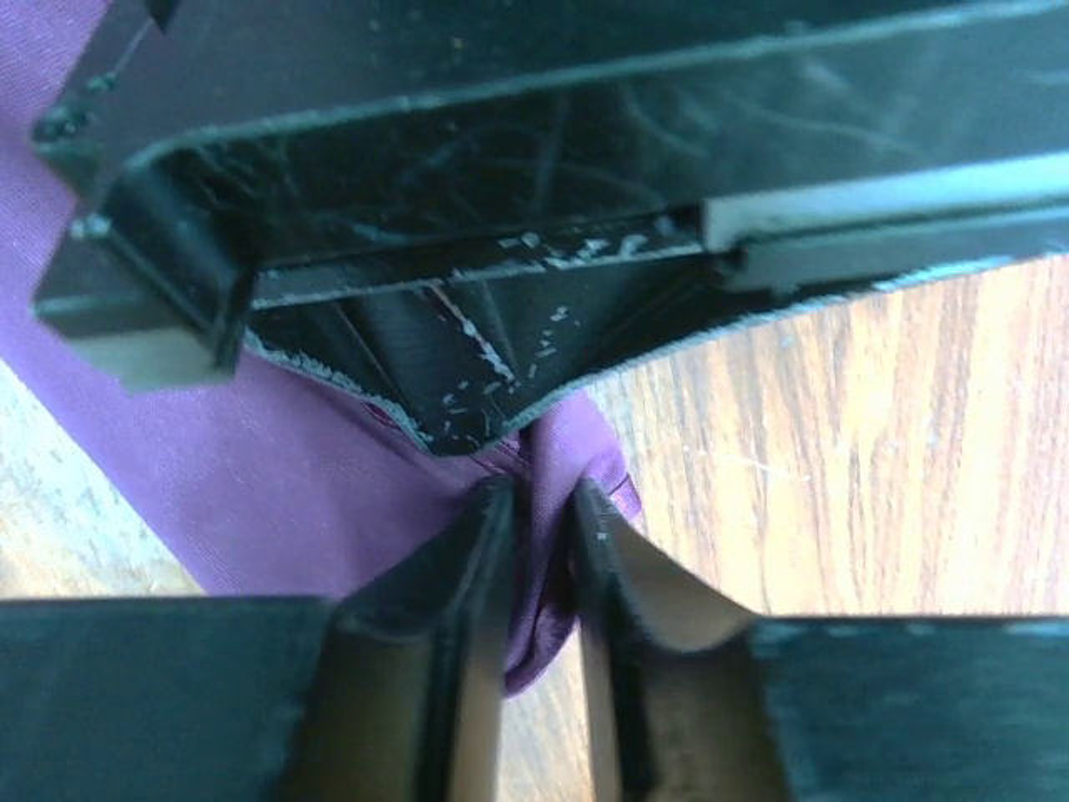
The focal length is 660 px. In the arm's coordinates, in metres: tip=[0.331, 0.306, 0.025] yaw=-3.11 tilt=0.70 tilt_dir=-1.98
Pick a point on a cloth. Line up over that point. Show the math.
Cloth: at (273, 483)
Going straight down, the gripper lands at: (541, 490)
Offset right in the picture ≈ -0.057 m
Offset up in the picture ≈ 0.004 m
Picture right, in the arm's axes = (cos(yaw), sin(yaw)) = (cos(-3.11), sin(-3.11)) = (-1.000, -0.032)
Picture up, in the arm's axes = (-sin(yaw), cos(yaw)) = (0.032, -1.000)
Move = offset right × picture right + offset up × picture up = -0.057 × (-1.000, -0.032) + 0.004 × (0.032, -1.000) = (0.057, -0.002) m
Target = tip + move = (0.331, 0.306) + (0.057, -0.002) = (0.388, 0.304) m
Distance to move = √(0.057² + (-0.002)²) = 0.057 m
Lined up to begin with (within 0.02 m)? 0.057 ≥ 0.02, so no
